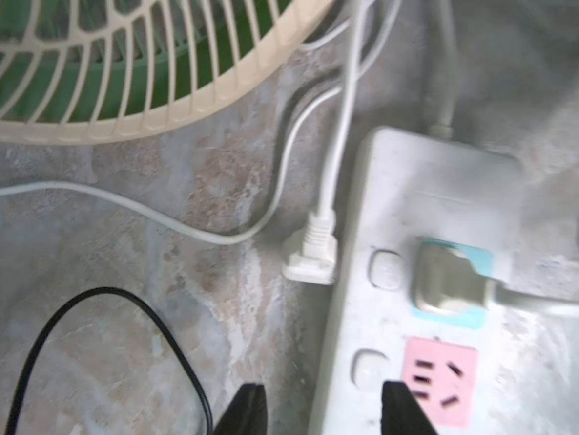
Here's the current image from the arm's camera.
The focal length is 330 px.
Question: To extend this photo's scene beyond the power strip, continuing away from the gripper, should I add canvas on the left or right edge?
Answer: right

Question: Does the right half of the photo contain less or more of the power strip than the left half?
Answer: more

